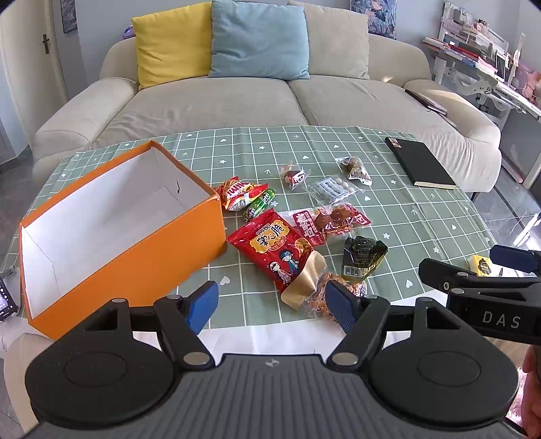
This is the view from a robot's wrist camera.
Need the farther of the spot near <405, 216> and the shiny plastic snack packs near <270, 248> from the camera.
the spot near <405, 216>

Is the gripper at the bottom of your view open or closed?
It looks open, with its black fingers apart.

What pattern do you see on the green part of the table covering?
A grid of pale lines

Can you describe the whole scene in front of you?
A table with a green and white covering holds a scatter of small colourful packets, an open orange box with a white inside, and a flat black item. Behind it is a pale sofa with yellow, blue and light-coloured cushions. Black robot parts are visible along the bottom and right side.

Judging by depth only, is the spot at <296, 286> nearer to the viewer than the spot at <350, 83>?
yes

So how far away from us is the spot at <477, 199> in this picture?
approximately 111.0cm

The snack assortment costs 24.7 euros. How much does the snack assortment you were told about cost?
24.7 euros

